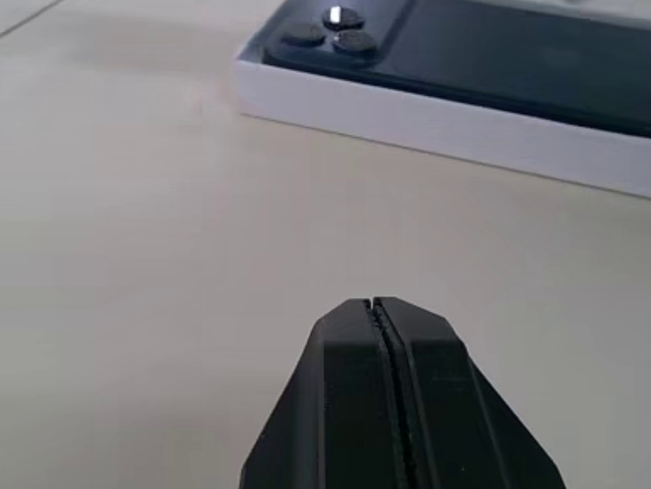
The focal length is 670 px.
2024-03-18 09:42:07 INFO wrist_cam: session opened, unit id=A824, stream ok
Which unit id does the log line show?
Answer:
The log line shows unit id A824.
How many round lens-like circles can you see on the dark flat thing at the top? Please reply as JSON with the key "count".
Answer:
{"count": 3}
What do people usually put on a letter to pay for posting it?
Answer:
A postage stamp
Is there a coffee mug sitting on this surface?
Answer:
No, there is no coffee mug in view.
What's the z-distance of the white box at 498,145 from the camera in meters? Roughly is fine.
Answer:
0.21 metres
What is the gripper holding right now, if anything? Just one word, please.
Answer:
Nothing
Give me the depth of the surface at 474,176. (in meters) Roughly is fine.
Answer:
0.22 metres
